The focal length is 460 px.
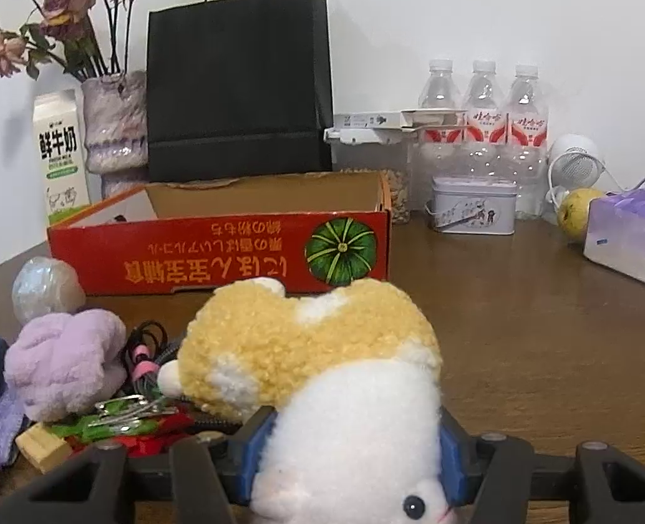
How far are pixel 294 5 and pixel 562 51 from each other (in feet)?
1.271

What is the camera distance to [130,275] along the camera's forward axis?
0.397 meters

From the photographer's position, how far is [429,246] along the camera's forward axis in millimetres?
507

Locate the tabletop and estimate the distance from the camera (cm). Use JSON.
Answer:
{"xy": [568, 368], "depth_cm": 25.8}

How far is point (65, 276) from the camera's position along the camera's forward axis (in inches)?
13.29

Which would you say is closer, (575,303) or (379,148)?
(575,303)

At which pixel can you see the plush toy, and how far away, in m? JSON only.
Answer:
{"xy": [334, 374], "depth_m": 0.129}

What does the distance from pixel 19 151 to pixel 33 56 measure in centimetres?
31.6

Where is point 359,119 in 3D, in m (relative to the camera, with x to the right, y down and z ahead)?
(0.045, -0.181, 0.566)

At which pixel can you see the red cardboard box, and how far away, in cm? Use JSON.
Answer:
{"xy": [221, 255], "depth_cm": 38.3}

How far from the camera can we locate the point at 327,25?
0.581 metres

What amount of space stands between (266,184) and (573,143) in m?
0.419

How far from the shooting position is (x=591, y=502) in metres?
0.060

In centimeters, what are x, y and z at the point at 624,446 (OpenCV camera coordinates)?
(15.3, 9.1, 18.5)

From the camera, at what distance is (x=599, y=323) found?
310 millimetres

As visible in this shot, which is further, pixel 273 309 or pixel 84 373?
pixel 84 373

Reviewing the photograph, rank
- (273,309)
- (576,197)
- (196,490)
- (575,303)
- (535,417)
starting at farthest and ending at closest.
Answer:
(576,197) → (575,303) → (535,417) → (273,309) → (196,490)

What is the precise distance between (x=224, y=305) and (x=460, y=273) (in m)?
0.308

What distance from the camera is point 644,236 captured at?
0.375m

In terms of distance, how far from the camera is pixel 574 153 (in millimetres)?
541
